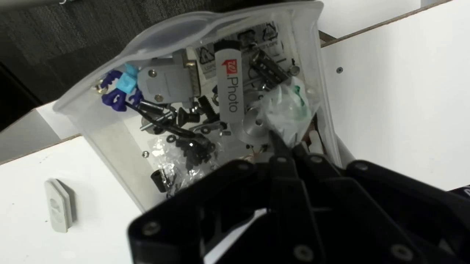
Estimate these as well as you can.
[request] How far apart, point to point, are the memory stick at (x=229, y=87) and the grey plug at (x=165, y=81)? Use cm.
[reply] 4.2 cm
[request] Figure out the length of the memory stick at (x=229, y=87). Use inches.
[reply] 2.1 in
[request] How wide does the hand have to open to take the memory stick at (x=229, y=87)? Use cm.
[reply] 1.6 cm
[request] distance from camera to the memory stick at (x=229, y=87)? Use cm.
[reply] 17.4 cm
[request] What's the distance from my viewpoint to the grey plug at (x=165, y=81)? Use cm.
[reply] 17.5 cm
